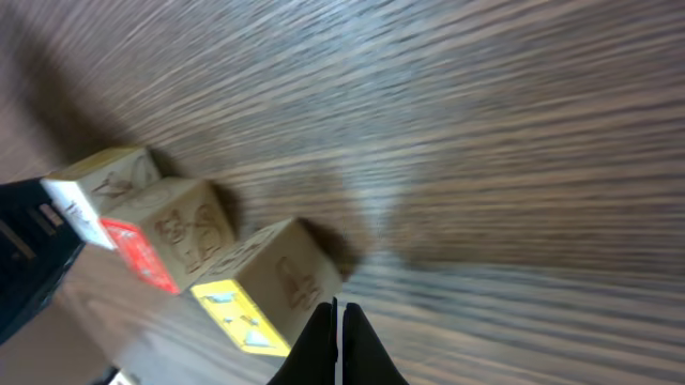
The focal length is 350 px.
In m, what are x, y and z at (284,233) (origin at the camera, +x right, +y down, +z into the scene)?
(-0.017, 0.013, 0.106)

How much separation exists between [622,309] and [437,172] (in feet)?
0.159

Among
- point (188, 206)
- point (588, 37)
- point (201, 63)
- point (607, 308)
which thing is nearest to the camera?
point (588, 37)

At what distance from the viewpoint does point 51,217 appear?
5.83 inches

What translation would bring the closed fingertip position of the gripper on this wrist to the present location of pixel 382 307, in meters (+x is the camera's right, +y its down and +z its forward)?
(0.015, 0.004, 0.020)

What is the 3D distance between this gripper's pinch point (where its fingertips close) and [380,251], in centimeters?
2.2

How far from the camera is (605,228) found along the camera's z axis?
66 mm

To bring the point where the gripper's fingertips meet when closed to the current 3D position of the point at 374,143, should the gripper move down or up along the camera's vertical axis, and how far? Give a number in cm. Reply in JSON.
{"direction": "up", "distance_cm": 4.6}

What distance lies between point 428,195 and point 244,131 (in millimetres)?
57

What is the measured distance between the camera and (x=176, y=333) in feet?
0.882

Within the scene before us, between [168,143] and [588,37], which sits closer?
[588,37]

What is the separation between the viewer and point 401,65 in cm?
7.0

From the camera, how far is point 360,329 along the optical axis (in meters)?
0.075

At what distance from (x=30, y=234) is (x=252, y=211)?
100mm

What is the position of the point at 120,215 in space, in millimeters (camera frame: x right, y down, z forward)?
(-74, 8, 117)

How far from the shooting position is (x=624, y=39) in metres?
0.051

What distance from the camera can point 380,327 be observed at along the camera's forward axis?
0.400 feet

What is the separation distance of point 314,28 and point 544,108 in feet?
0.159

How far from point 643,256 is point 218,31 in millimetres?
106

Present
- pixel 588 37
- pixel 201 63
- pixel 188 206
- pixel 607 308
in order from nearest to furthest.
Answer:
pixel 588 37 < pixel 607 308 < pixel 201 63 < pixel 188 206

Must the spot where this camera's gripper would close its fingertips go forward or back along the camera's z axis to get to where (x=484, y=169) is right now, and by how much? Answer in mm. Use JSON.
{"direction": "back", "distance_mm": 23}

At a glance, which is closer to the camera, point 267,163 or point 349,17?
point 349,17

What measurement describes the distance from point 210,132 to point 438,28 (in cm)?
7.8

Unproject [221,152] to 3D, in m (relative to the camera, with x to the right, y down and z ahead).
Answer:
(-0.039, -0.013, 0.114)

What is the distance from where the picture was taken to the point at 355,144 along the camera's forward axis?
0.085 m

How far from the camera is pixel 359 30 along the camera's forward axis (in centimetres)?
7.0

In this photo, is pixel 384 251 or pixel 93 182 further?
pixel 93 182
